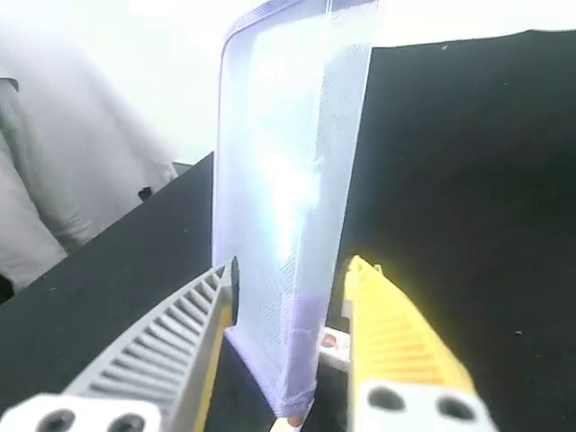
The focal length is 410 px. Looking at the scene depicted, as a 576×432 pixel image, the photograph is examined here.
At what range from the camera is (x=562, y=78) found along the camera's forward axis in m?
0.446

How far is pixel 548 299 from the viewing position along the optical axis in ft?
0.824

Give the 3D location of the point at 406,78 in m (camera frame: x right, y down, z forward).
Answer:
(0.182, -0.188, 0.585)

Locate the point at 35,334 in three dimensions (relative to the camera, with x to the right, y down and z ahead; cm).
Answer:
(-23.3, 11.9, 39.4)

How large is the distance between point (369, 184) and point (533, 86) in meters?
0.223

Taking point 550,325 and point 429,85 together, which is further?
point 429,85

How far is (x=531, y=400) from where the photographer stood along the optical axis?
0.207 metres

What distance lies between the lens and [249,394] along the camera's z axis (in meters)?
0.261

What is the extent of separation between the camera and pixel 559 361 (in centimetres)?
21.8

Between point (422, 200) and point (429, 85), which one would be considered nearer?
point (422, 200)

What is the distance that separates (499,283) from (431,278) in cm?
4.3

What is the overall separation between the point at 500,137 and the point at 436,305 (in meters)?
0.234

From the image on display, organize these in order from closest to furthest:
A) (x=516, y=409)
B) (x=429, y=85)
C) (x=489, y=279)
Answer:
(x=516, y=409), (x=489, y=279), (x=429, y=85)

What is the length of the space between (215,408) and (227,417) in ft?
0.039

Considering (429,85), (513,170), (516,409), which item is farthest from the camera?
(429,85)

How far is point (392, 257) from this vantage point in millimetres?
325

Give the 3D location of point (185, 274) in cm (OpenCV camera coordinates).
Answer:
(-8.9, 6.1, 39.6)

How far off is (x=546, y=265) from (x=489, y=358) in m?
0.085

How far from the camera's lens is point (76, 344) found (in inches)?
14.26

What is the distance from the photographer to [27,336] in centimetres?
39.7

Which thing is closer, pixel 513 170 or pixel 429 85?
pixel 513 170

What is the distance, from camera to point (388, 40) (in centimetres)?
67.6

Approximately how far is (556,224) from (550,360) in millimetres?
120
